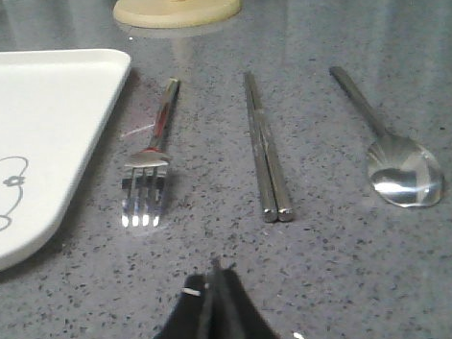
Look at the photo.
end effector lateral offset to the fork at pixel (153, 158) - left: 0.032 m
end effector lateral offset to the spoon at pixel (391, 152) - right: 0.098 m
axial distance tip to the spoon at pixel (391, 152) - 0.152 m
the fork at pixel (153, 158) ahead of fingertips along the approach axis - 0.140 m
